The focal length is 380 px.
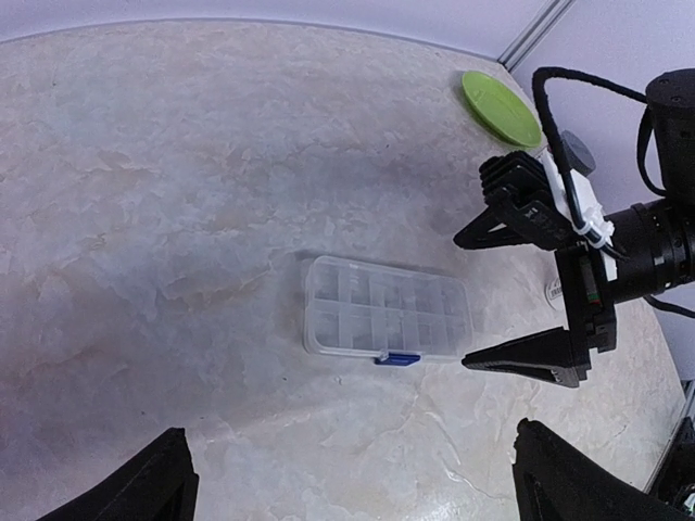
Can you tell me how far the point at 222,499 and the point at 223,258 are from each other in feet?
0.506

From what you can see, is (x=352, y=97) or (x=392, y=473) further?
(x=352, y=97)

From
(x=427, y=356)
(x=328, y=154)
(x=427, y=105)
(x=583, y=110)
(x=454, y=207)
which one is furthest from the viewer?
(x=583, y=110)

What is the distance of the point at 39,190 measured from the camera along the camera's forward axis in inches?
8.26

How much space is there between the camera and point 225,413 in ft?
0.678

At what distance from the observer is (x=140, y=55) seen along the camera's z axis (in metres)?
0.300

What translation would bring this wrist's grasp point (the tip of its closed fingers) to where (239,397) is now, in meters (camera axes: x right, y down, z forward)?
(-0.067, 0.031, 0.120)

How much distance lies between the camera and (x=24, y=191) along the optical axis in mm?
204

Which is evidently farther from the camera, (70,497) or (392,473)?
(392,473)

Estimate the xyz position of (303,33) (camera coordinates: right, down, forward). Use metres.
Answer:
(-0.056, -0.281, 0.414)

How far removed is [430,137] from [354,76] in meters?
0.112

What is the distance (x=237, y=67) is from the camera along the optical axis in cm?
34.1

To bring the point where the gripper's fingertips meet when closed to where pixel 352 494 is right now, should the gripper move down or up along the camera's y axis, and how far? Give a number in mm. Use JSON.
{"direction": "down", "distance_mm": 96}

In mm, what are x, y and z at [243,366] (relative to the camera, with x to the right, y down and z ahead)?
(-64, 65, 224)

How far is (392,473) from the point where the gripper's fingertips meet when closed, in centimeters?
16.4

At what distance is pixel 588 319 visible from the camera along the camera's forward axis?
17.7 centimetres

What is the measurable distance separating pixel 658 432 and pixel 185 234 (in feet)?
1.989

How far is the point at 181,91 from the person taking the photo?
0.984ft

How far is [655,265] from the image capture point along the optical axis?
17.1cm

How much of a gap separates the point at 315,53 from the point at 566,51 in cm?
52.6

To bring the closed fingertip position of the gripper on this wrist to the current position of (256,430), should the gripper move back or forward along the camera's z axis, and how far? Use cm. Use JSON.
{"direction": "forward", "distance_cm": 11.5}

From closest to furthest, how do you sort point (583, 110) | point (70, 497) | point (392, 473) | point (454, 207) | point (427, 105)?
point (70, 497) < point (392, 473) < point (454, 207) < point (427, 105) < point (583, 110)

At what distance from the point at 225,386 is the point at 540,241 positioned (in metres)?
0.193

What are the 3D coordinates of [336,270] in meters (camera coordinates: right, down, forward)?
(-0.009, 0.007, 0.282)

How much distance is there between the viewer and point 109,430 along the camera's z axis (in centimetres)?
17.3

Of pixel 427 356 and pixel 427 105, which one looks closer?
pixel 427 356

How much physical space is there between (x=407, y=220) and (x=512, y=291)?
127mm
